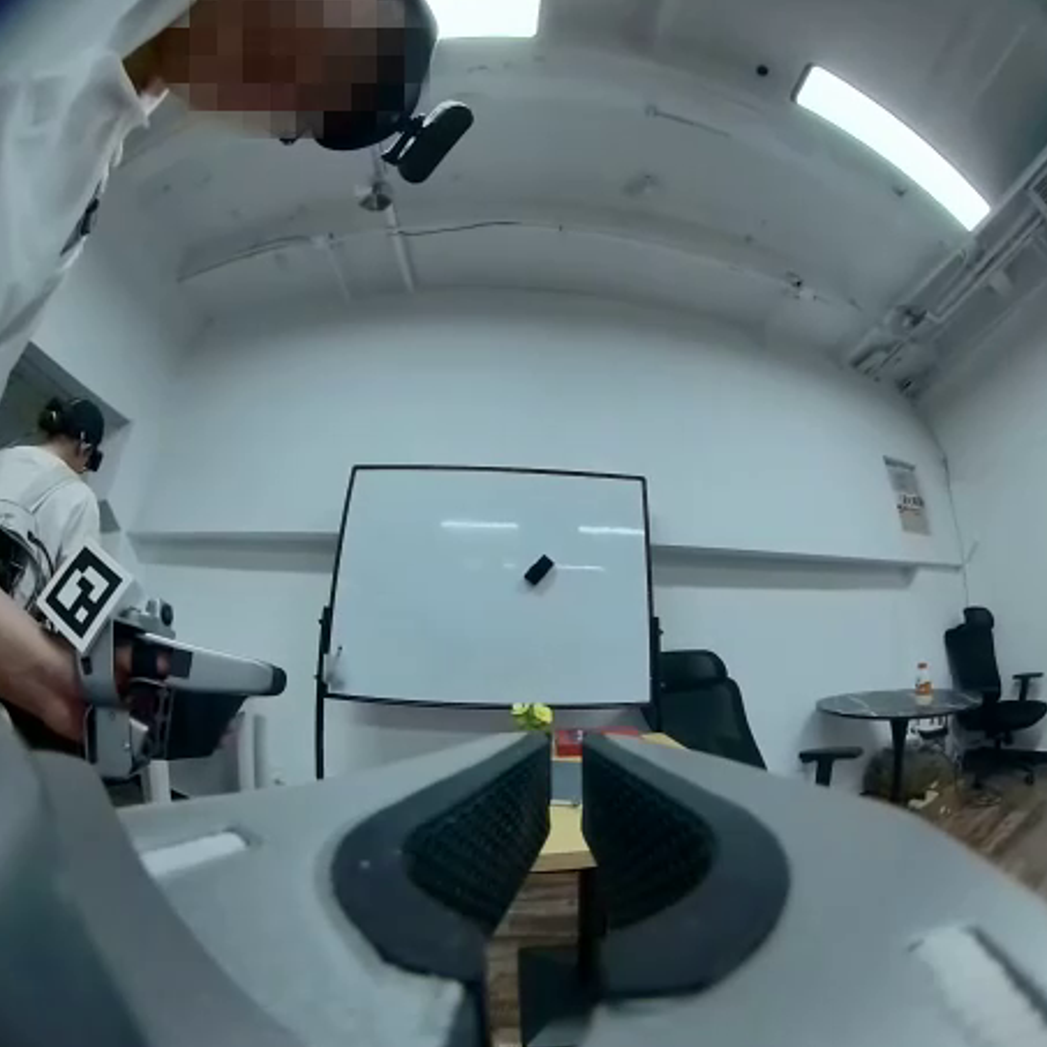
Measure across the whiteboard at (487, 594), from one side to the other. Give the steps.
Real span ≈ 88.3 cm
Edges: (487, 470), (487, 706)
Apparent span = 706 - 470 = 236 px
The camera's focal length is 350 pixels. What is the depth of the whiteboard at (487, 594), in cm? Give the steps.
Distance from the camera = focal length * real span / apparent span = 350 * 88.3 / 236 = 131.0 cm
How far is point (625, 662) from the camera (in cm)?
123.0
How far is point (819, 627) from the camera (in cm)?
166.1
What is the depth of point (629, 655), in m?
1.236
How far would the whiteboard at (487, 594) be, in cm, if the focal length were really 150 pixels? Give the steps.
Distance from the camera = focal length * real span / apparent span = 150 * 88.3 / 236 = 56.1 cm
